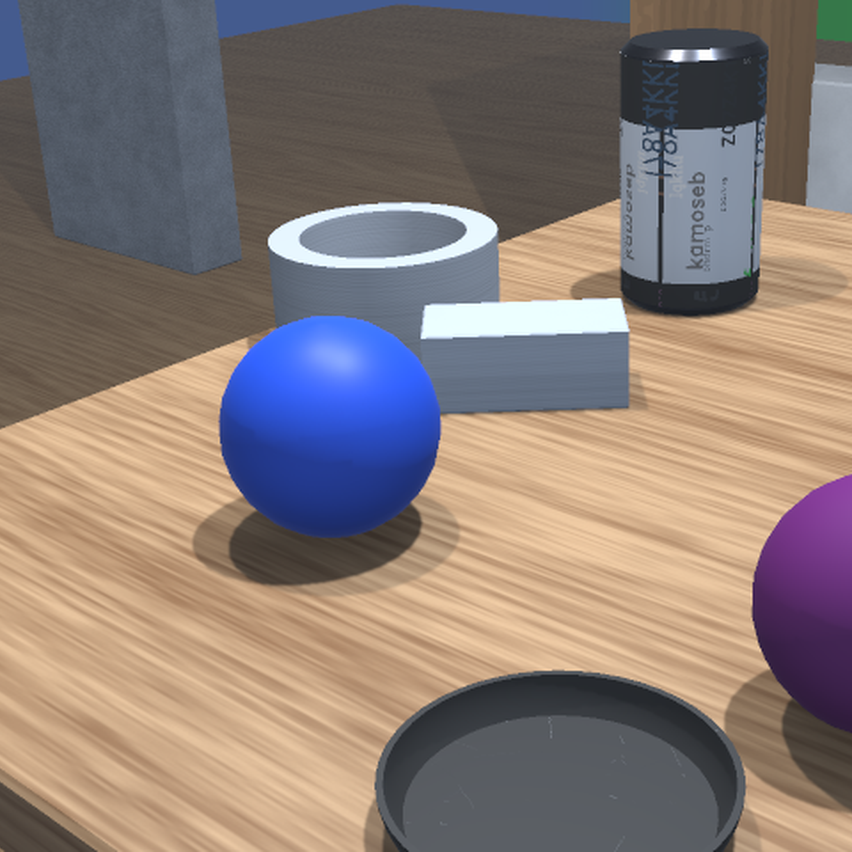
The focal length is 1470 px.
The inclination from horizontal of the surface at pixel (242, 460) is 90 deg.
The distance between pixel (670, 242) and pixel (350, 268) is 153 millimeters.
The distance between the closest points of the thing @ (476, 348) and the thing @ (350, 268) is 10 millimeters.
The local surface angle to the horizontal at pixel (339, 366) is 37 deg.
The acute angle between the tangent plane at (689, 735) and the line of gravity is 25 deg.
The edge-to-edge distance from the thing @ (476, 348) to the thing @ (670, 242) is 73 millimeters.
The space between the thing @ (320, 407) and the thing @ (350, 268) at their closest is 103 millimeters.
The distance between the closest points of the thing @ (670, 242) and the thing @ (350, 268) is 64 millimeters.
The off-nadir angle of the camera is 66 deg.
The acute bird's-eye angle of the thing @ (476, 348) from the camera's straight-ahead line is 87 deg.
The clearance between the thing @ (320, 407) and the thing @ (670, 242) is 204 millimeters.
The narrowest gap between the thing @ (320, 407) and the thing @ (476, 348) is 61 millimeters.
